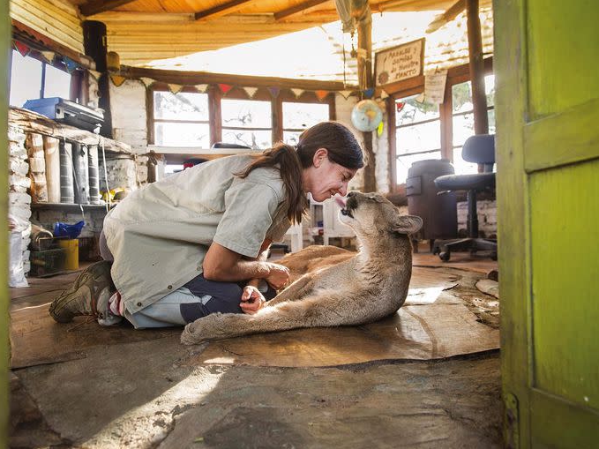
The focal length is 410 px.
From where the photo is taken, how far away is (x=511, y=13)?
1.12 m

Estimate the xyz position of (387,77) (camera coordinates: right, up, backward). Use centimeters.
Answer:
(221, 369, -1030)

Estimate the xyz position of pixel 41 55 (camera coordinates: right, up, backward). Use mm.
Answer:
(-4918, 3225, -7977)

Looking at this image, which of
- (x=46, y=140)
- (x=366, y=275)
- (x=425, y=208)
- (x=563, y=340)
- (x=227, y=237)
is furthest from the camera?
(x=425, y=208)

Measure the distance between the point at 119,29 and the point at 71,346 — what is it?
945 cm

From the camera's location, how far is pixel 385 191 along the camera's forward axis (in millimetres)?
10809

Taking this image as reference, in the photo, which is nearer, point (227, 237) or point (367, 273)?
point (227, 237)

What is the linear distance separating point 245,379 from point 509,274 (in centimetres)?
112

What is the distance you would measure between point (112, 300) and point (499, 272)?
2.31 metres

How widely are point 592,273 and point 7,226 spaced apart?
123 centimetres

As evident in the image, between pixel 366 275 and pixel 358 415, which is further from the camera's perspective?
pixel 366 275

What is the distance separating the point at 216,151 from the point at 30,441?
7.64 metres

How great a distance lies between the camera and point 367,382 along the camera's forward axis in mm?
1712

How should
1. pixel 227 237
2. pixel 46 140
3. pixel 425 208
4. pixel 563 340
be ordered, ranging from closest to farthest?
pixel 563 340 → pixel 227 237 → pixel 46 140 → pixel 425 208

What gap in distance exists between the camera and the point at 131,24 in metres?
9.68

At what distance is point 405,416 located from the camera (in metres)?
1.38

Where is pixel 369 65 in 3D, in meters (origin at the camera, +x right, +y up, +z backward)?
(1.72, 3.90, -10.13)

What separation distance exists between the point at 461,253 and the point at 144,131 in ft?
24.8

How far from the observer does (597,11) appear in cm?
93

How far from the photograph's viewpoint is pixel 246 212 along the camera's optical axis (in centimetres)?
224

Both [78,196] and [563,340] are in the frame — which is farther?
[78,196]

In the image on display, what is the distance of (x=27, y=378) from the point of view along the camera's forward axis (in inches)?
70.7

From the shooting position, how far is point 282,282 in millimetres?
2954
